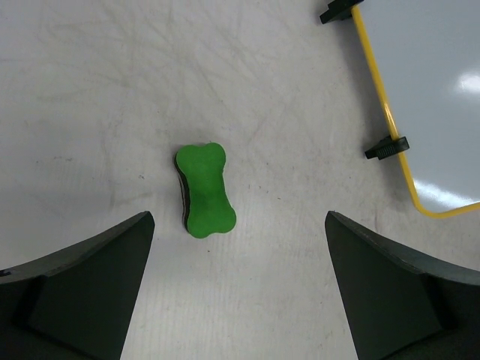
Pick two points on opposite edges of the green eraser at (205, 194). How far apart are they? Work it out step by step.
Physical size ≈ 6.7 cm
Edges: (197, 146), (212, 232)
Size in the image = √((212 - 197)² + (232 - 146)²) = 87 px
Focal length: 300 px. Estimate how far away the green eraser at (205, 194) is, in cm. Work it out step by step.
Depth = focal length × physical size / size in the image = 300 × 6.7 / 87 = 23.1 cm
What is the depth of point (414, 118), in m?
0.290
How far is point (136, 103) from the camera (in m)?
0.223
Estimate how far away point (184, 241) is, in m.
0.237
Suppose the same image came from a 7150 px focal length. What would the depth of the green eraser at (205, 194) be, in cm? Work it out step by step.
Depth = focal length × physical size / size in the image = 7150 × 6.7 / 87 = 550.6 cm
